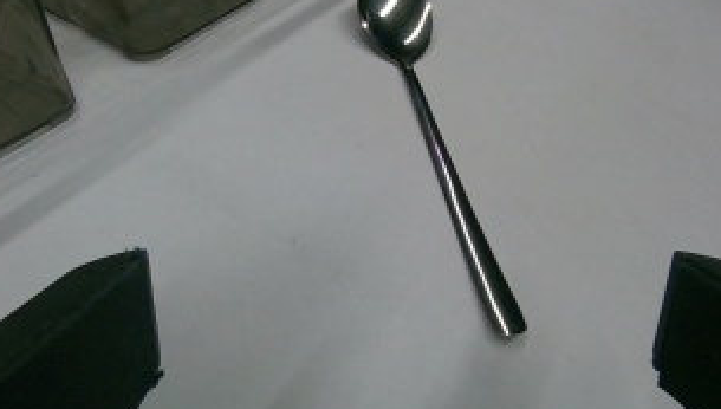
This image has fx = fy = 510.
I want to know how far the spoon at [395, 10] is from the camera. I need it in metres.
0.235

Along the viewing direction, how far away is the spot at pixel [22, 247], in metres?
0.149

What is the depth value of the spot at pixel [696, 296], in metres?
0.077

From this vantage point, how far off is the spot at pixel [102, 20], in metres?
0.206

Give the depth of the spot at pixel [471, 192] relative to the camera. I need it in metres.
0.186

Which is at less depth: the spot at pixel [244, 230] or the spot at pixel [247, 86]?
spot at pixel [244, 230]

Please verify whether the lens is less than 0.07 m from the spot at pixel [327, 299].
No.

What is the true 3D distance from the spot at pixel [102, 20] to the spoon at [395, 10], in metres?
0.122

